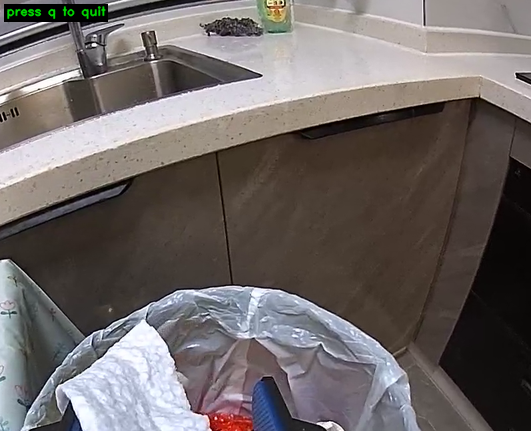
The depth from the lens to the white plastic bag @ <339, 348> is 27.4 centimetres.
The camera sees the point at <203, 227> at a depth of 51.5 centimetres.
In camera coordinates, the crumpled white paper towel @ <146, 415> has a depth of 10.7 centimetres.
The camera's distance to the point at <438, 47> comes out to 73.0 centimetres.
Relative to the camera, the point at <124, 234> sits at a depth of 46.0 centimetres.
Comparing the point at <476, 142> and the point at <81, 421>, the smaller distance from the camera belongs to the point at <81, 421>.
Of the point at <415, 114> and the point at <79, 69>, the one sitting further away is the point at <79, 69>.
